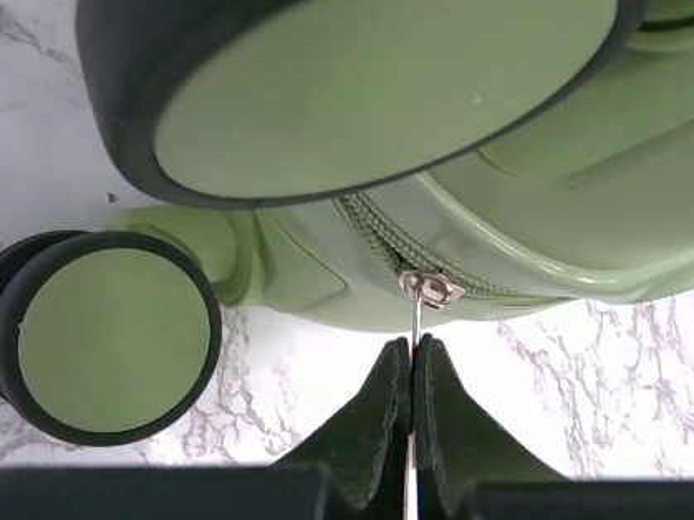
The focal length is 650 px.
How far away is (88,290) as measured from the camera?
161mm

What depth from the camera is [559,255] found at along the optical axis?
131 mm

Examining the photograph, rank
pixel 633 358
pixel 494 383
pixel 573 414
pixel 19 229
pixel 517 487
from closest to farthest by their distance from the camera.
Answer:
pixel 517 487 → pixel 19 229 → pixel 494 383 → pixel 573 414 → pixel 633 358

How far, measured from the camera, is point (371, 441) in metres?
0.088

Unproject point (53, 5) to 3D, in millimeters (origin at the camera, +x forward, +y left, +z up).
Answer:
(239, 101, 89)

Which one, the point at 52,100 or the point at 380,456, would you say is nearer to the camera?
the point at 380,456

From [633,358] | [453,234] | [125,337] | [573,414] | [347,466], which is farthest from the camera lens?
[633,358]

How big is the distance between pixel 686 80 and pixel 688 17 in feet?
0.038

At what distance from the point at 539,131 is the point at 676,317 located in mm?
359

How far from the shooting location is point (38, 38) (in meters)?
0.233

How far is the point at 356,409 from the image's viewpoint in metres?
0.102

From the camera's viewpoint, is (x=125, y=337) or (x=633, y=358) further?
(x=633, y=358)

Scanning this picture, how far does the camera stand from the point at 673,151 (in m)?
0.106

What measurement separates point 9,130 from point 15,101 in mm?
10

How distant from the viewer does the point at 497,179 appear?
0.122 m

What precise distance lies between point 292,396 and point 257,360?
0.019 metres

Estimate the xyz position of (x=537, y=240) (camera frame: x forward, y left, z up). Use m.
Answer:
(0.129, -0.039, 0.004)

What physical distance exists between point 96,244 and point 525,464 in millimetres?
123

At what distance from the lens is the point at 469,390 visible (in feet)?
0.971

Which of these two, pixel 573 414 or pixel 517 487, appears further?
pixel 573 414

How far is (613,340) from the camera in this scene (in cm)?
36.6

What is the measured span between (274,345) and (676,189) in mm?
169

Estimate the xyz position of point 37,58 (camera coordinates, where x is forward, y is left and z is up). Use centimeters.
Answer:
(23.1, 10.3, 6.8)
